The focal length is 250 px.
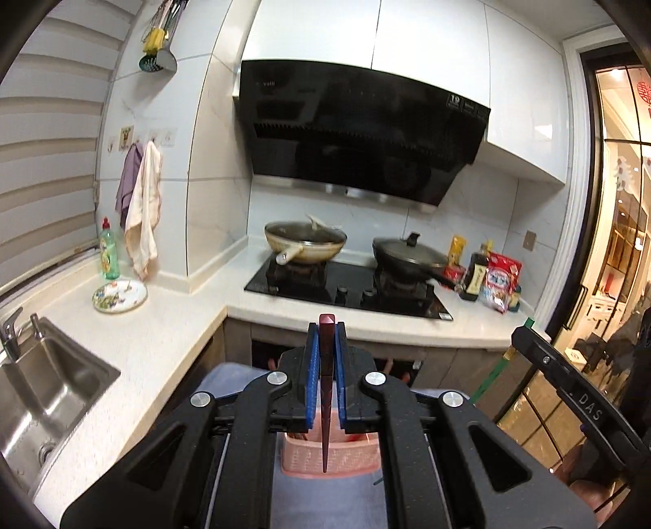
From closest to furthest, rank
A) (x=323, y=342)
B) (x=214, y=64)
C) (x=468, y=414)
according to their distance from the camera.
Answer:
(x=468, y=414) → (x=323, y=342) → (x=214, y=64)

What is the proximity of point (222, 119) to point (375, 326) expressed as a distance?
0.855 metres

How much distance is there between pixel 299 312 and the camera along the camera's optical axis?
75.8cm

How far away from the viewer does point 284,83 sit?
677 mm

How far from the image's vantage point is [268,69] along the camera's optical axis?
2.094 feet

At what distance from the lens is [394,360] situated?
2.570 feet

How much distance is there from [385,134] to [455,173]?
1.262 ft

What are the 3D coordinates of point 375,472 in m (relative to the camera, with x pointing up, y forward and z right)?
(-0.392, 0.345, 0.093)

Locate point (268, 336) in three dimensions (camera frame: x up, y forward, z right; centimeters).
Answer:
(-23.2, 76.5, -18.6)

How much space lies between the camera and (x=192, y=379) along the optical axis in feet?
1.663

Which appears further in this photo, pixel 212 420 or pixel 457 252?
pixel 457 252

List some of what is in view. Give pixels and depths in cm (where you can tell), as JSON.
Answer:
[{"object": "red chopstick", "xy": [326, 407]}, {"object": "pink basket", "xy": [333, 457], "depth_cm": 29.4}]

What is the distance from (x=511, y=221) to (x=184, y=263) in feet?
5.310

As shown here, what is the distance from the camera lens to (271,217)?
1.234 metres

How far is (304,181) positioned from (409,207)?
0.529 m

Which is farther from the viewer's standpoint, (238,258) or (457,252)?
(457,252)

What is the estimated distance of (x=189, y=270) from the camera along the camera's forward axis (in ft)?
2.353

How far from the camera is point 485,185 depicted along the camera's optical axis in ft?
3.676
